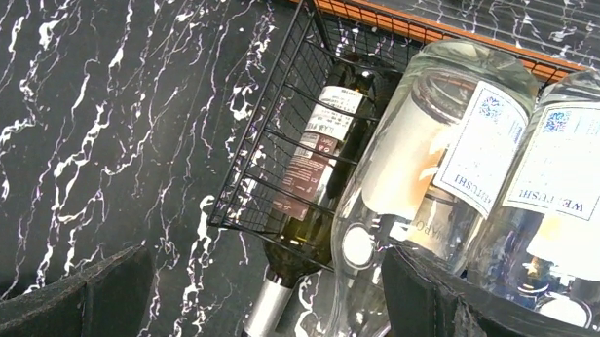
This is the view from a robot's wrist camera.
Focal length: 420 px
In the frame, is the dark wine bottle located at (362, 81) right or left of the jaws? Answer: Right
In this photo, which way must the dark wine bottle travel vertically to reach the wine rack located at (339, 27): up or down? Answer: Up
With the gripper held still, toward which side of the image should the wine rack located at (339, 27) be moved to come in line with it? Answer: Left
